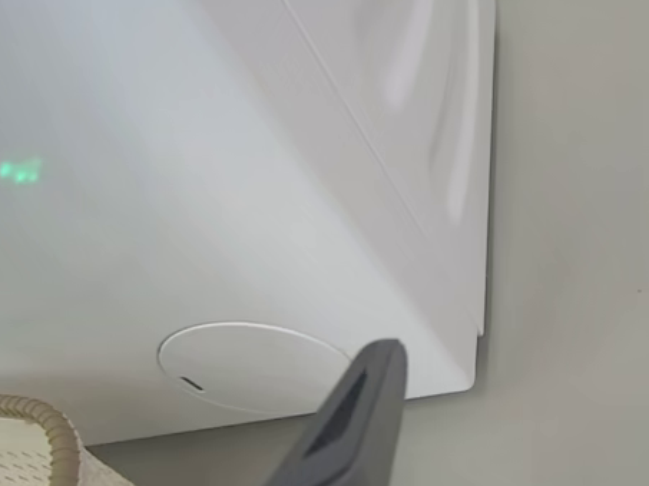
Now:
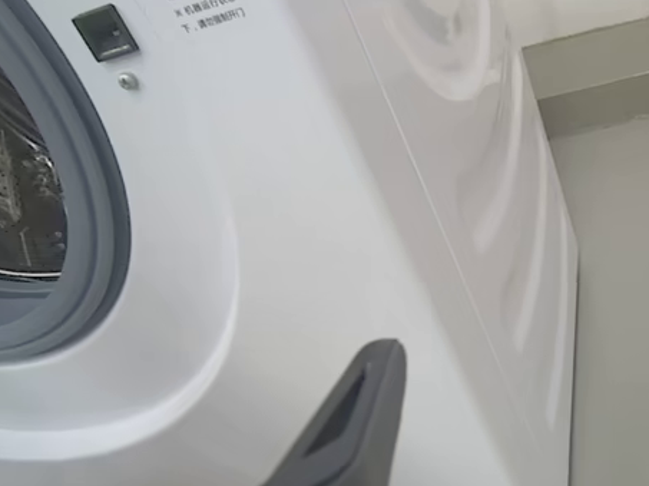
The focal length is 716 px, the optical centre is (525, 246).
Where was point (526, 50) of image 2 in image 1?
out of view
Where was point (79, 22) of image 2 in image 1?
out of view
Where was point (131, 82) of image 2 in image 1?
out of view
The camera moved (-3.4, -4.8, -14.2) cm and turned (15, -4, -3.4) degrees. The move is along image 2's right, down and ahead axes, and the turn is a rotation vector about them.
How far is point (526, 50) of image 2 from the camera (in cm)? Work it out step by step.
Same point in image 1: out of view, so can't triangulate
Depth ≈ 123.1 cm
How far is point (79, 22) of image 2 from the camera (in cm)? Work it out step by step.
Same point in image 1: out of view, so can't triangulate
Depth ≈ 30.9 cm
